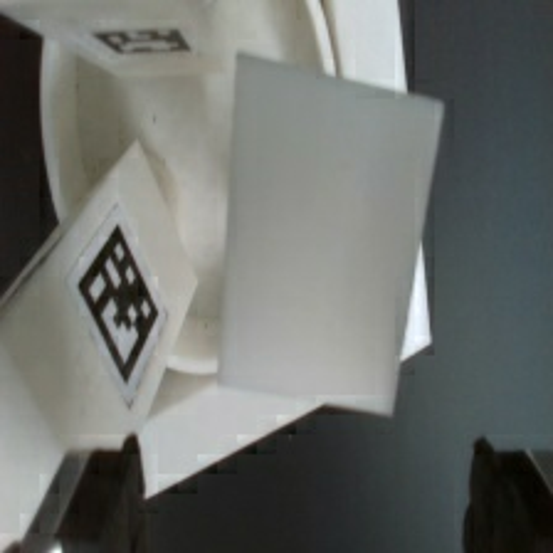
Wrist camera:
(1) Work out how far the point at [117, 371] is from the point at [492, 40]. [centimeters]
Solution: 15.9 cm
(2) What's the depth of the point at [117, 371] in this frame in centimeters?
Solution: 10.5 cm
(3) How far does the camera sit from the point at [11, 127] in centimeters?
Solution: 15.8 cm
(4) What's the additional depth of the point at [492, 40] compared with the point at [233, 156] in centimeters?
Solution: 9.5 cm
